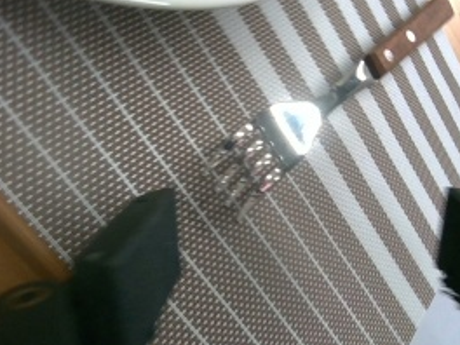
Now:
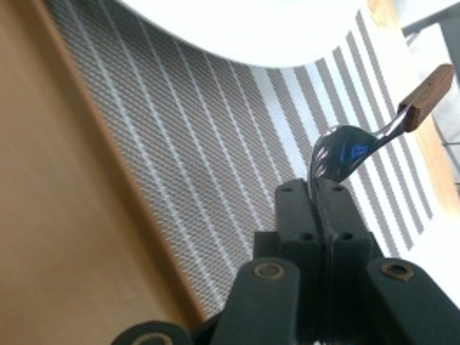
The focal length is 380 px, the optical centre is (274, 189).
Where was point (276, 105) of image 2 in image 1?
[258, 56]
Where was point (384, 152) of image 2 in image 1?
[422, 92]
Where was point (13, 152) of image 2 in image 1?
out of view
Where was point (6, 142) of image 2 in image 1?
out of view
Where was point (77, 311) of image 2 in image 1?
out of view
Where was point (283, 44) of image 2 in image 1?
out of view
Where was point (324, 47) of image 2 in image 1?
out of view
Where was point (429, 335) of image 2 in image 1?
on the gripper
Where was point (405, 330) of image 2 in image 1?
on the gripper
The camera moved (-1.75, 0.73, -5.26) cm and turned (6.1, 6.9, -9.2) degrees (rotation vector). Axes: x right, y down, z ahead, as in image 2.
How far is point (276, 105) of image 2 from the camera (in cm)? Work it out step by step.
Match in image 1: (258, 56)
Lens distortion: small
Without the rotation = (258, 56) rotated by (-6.1, -6.9, 9.2) degrees = (231, 94)
Disparity in x = 231 - 276 = -45 px
Pixels from centre = 231 - 274 = -43 px
Depth = (focal length × move right - pixels from centre × move ahead) / disparity = (380 × (-1.75) - (-43) × (-5.26)) / (-45) = (-665 - 226.18) / (-45) = -891.18 / (-45) = 19.8 cm
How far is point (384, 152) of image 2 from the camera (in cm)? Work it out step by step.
Match in image 1: (422, 92)
Lens distortion: small
Without the rotation = (422, 92) rotated by (-6.1, -6.9, 9.2) degrees = (379, 157)
Disparity in x = 379 - 384 = -5 px, too small to triangulate
Depth by eye ≈ 27.2 cm
